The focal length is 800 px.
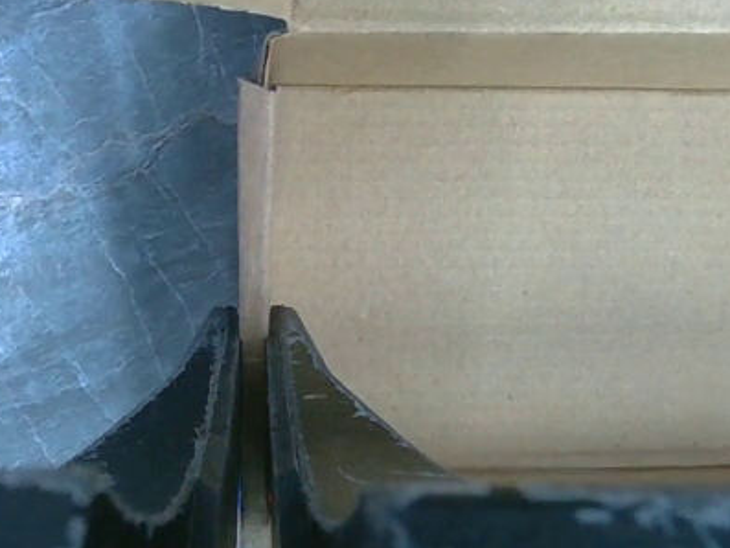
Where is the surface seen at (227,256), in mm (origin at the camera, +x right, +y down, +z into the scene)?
(-30, -4, 171)

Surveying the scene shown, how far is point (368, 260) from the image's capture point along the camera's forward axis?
0.576ft

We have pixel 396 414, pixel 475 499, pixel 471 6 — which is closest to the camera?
pixel 475 499

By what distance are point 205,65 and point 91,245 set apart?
4.5 cm

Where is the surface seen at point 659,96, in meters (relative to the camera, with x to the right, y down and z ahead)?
(0.063, -0.039, 0.179)

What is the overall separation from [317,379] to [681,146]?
11.5 centimetres

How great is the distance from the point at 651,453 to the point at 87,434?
0.131m

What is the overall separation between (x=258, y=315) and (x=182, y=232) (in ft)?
0.158

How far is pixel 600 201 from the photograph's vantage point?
18.3 centimetres

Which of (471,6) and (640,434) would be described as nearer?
(471,6)

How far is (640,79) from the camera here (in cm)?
16.5

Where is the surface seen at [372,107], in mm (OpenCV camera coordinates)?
(1, -35, 167)

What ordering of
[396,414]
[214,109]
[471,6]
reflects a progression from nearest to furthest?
[471,6], [214,109], [396,414]

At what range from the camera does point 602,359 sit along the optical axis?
0.192 m

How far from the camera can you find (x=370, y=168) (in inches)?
6.71

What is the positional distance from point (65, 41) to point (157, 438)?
0.100 meters

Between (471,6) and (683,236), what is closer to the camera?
(471,6)

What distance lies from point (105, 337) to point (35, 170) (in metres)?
0.039

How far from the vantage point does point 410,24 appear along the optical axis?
0.118m

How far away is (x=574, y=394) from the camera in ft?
0.631

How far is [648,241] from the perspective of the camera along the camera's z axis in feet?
0.614

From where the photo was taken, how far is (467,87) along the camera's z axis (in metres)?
0.170

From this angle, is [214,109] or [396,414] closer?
[214,109]
